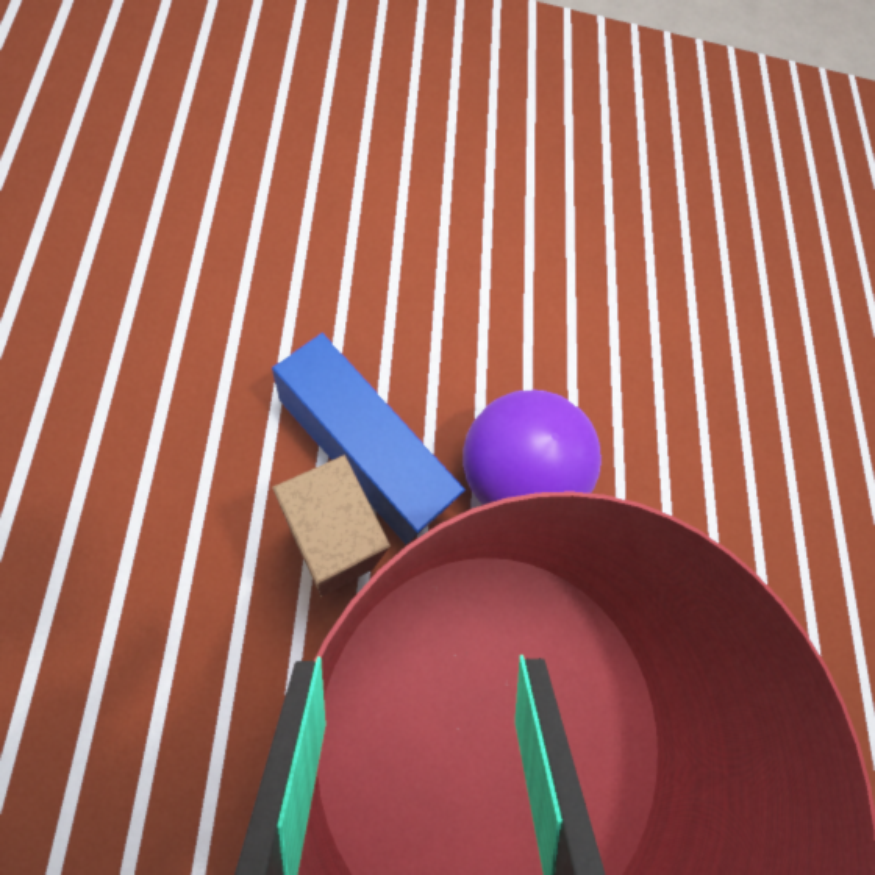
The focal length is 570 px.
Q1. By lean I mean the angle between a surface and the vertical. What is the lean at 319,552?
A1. 90°.

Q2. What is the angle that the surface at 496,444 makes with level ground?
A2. 47°.

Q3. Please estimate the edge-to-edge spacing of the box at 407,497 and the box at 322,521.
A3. 11 mm.

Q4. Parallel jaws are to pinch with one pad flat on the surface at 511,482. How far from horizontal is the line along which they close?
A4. 40°.

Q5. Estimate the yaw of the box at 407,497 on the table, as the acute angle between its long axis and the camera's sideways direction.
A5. 47°.

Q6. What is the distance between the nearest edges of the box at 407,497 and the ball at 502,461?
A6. 7 mm.

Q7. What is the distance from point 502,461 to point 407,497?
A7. 45 mm.

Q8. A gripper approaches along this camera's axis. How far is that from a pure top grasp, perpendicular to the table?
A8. 21°.

